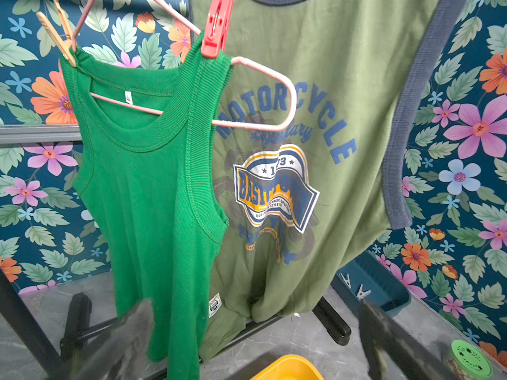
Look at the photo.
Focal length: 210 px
How far does the TCP still need to travel forward to reach the level of the red clothespin? A rough figure will do.
14 cm
With depth held fixed, what translation aligns the gripper with the red clothespin? A rough figure will do.
3 cm left, 13 cm up
